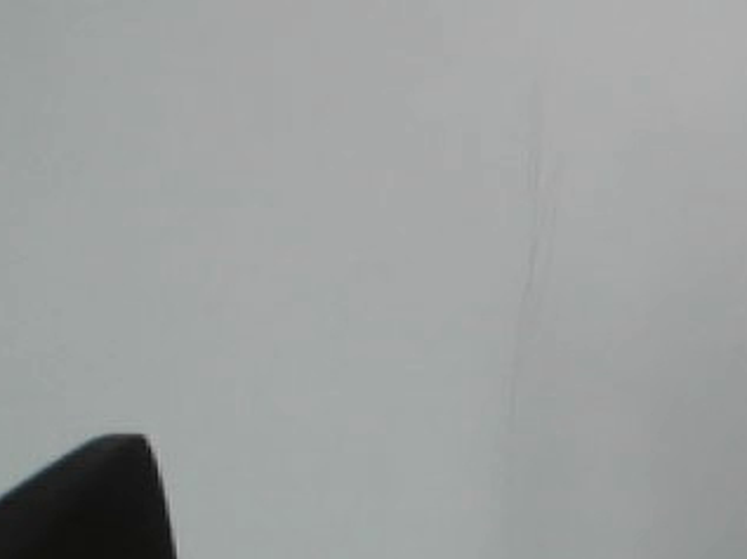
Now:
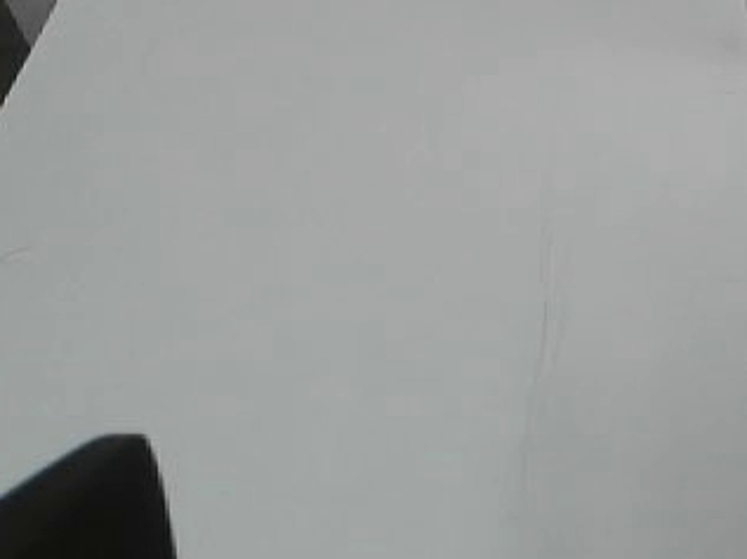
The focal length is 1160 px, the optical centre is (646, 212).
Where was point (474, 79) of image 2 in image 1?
out of view
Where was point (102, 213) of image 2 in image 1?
[69, 114]
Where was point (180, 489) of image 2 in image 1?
[159, 403]
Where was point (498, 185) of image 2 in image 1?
[484, 88]
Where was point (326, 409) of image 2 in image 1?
[309, 322]
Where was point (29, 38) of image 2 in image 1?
out of view
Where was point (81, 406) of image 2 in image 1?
[54, 318]
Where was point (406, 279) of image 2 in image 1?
[389, 187]
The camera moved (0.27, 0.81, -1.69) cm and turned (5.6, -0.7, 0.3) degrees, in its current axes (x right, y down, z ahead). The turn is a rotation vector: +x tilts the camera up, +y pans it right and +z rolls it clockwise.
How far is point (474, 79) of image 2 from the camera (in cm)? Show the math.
Same point in image 1: out of view, so can't triangulate
Estimated depth ≈ 53.2 cm
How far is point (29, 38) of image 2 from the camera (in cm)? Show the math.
Same point in image 1: out of view, so can't triangulate
Estimated depth ≈ 59.8 cm
